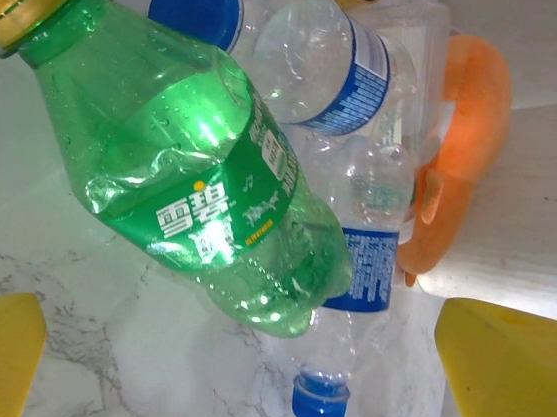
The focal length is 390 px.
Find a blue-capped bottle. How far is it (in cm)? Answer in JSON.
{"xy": [329, 76], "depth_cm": 15.8}
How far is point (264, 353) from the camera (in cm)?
21.9
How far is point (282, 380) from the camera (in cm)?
23.5
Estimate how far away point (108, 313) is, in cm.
14.2
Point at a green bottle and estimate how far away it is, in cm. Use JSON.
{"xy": [180, 160], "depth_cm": 10.0}
